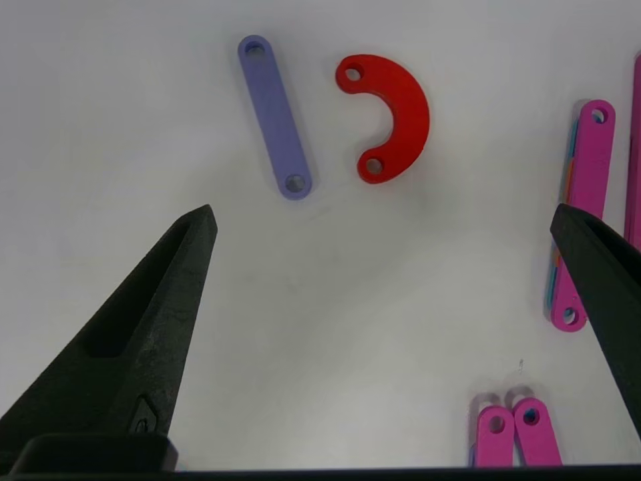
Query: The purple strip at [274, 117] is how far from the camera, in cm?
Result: 22.3 centimetres
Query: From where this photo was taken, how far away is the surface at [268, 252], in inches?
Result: 9.1 inches
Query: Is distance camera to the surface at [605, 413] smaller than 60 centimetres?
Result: Yep
